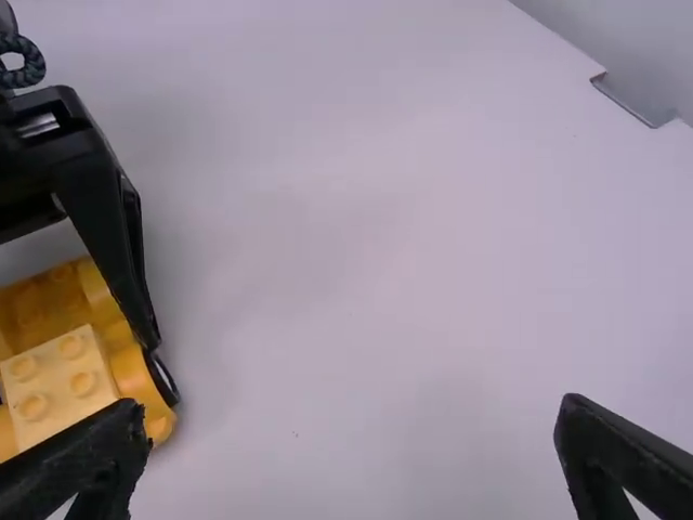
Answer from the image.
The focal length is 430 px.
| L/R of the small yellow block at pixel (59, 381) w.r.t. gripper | left |
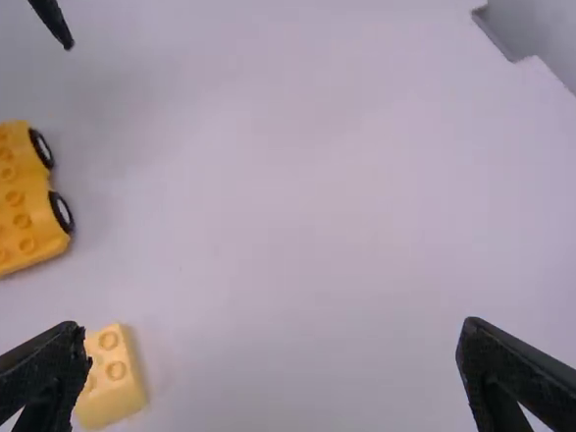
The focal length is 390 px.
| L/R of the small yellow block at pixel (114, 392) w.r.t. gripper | left |
